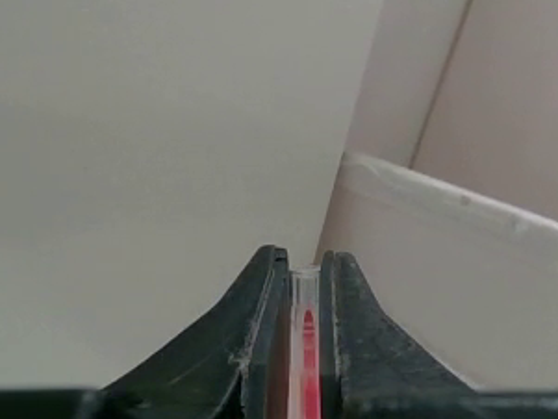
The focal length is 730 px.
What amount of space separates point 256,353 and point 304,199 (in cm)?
47.7

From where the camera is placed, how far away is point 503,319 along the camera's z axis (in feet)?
1.667

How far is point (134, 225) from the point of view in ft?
1.511

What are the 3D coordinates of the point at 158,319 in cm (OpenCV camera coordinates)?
(-8.1, 7.5, 50.7)

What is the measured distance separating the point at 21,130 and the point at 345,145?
26.4cm

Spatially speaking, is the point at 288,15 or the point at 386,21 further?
the point at 386,21

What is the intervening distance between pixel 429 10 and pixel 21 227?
0.405 metres

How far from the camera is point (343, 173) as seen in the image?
0.587 metres

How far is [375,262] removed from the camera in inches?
22.93

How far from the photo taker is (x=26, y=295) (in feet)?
1.399

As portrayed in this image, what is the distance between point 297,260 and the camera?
0.588m

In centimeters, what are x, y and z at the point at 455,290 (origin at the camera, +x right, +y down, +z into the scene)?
(13.1, 6.0, 53.3)

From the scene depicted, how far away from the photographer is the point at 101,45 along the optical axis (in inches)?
15.60

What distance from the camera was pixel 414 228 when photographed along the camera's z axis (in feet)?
1.806

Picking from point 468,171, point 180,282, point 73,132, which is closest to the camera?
point 73,132

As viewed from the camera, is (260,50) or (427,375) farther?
(260,50)

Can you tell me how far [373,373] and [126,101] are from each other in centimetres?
36.1

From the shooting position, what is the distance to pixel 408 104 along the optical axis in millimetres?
677

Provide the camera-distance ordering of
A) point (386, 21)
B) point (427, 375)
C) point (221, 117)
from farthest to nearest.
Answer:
point (386, 21) → point (221, 117) → point (427, 375)

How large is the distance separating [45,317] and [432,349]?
0.929ft

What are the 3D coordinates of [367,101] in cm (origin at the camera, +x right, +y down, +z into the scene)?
(7.8, -9.5, 62.6)

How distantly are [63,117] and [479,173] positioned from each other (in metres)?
0.404
